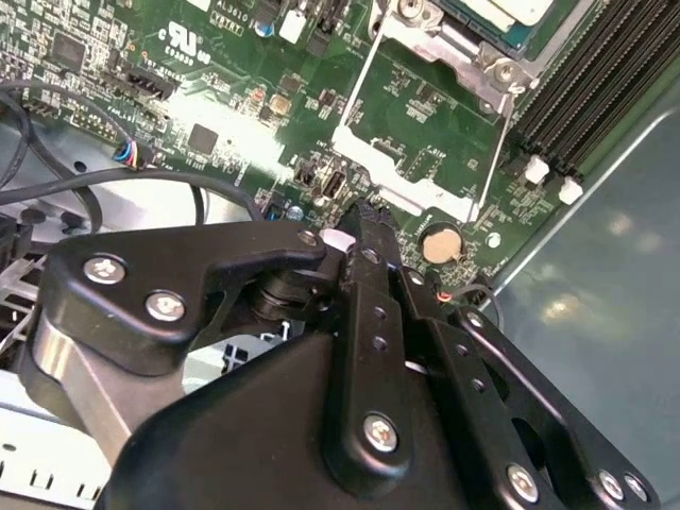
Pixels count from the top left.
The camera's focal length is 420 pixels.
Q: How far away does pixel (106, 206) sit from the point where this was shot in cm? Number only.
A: 21.4
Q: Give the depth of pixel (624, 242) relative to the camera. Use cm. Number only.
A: 19.1
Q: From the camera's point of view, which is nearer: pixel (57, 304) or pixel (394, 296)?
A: pixel (57, 304)
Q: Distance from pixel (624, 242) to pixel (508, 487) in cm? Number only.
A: 17.0
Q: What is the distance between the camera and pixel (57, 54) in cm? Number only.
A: 16.4
